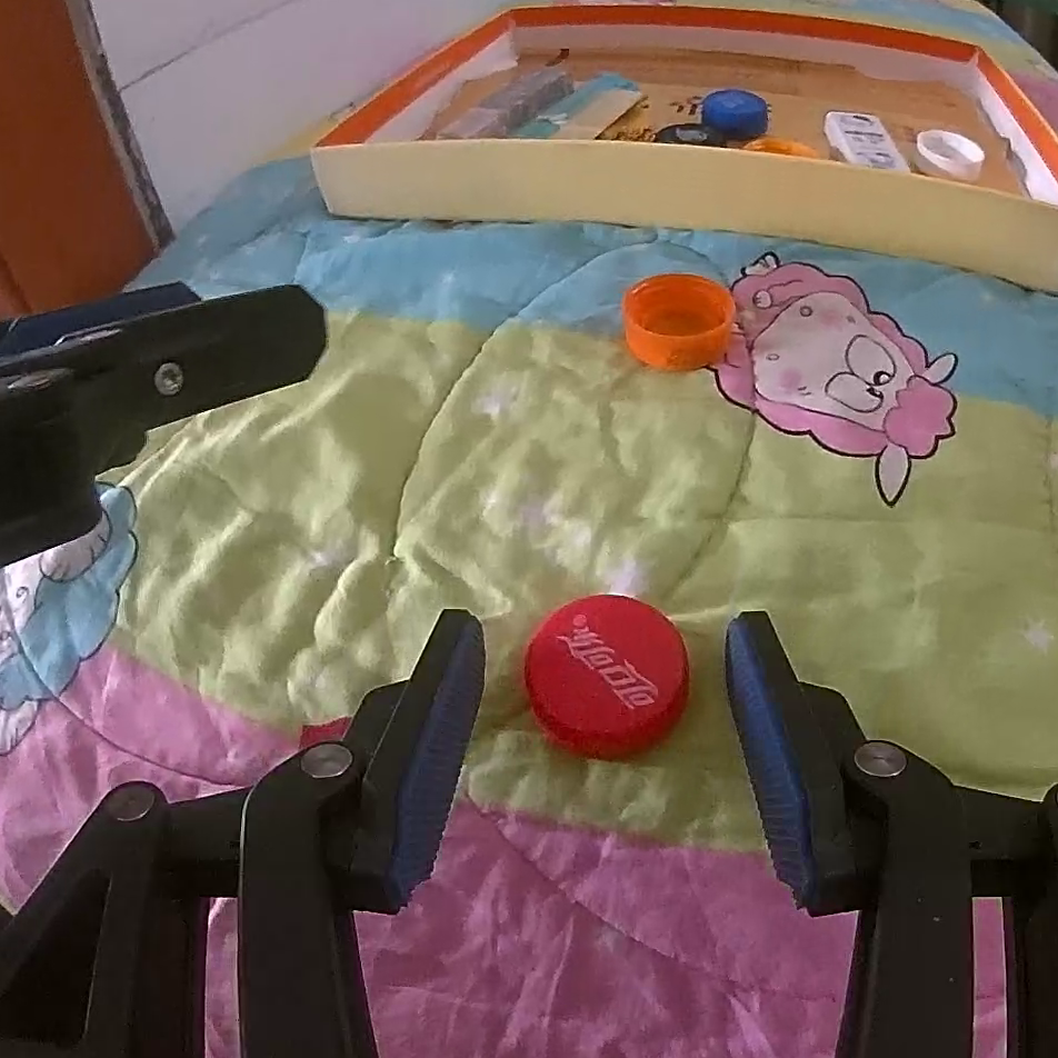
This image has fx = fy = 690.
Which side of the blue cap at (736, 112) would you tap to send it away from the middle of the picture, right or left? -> Left
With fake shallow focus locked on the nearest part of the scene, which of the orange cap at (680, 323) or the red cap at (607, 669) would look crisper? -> The red cap
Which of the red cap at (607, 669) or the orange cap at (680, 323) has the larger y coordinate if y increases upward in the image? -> The orange cap
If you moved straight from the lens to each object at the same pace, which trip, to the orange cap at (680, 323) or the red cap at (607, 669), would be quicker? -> The red cap
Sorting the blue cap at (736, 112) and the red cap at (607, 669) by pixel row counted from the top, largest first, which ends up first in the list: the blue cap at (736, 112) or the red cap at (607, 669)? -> The red cap
